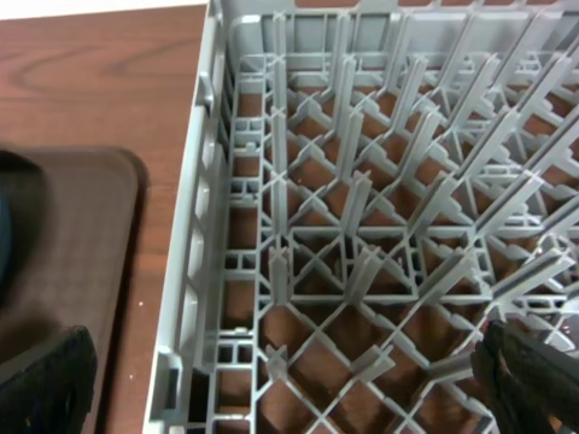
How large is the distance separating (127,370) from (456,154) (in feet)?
1.030

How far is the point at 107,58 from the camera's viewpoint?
421mm

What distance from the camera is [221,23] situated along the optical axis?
1.055ft

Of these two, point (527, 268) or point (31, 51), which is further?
point (31, 51)

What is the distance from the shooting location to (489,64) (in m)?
0.297

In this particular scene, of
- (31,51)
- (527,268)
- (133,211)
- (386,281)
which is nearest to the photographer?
(527,268)

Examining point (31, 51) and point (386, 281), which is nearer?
point (386, 281)

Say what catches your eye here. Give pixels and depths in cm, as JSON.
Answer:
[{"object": "tray", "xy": [79, 265], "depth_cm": 30.7}]

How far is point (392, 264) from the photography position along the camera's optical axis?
0.947 ft

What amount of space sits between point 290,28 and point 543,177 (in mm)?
270

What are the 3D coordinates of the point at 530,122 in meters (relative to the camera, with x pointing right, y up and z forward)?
(0.226, 0.089, 0.371)

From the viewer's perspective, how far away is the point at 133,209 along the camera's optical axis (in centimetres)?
32.9

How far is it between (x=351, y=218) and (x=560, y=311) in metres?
0.161

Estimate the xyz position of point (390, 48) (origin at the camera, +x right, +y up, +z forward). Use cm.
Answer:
(9.9, 16.5, 38.5)

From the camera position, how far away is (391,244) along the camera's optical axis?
30.9 centimetres

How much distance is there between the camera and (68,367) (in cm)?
8.3

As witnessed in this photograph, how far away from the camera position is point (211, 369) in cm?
25.1

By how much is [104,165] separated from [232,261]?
156mm
